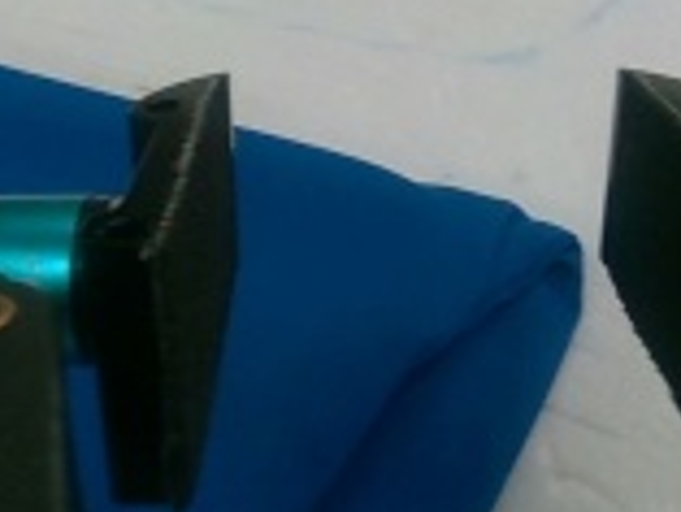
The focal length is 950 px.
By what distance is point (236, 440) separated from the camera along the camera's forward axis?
14.7 centimetres

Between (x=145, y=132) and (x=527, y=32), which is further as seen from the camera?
(x=527, y=32)

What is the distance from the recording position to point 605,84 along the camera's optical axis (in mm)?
178

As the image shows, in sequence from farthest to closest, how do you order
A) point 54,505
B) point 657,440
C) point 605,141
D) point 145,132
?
1. point 605,141
2. point 657,440
3. point 145,132
4. point 54,505

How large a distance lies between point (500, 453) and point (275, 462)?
0.034m

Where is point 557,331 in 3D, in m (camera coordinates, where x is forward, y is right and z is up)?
(0.153, 0.035, -0.012)

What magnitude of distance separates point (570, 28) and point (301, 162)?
0.063m

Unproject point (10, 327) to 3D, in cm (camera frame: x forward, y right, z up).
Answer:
(7.0, -2.4, -0.5)

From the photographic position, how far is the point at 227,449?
0.480 feet

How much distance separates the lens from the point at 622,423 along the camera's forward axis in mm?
146

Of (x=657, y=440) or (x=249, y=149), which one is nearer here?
(x=657, y=440)

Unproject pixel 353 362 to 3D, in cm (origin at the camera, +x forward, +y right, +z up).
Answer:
(15.0, 0.2, -1.6)

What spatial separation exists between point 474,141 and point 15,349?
12.2cm

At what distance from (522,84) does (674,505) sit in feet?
0.267

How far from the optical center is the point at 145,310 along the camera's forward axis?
7.9 centimetres

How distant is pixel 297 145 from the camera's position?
17.3 centimetres

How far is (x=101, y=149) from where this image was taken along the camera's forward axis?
0.590 ft

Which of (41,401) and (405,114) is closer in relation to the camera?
(41,401)

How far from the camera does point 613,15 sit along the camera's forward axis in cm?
18.7

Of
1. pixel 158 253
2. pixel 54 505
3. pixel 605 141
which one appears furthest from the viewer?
pixel 605 141

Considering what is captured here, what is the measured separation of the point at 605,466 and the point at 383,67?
88mm

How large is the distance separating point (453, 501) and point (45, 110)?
0.110 m

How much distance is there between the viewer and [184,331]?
0.278 ft
